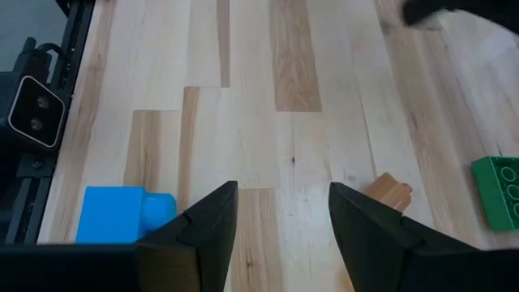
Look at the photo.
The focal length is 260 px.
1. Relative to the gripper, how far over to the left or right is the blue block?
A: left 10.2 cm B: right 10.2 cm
A
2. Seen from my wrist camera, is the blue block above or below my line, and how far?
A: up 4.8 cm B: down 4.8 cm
B
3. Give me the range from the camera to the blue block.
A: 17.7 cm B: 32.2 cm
A
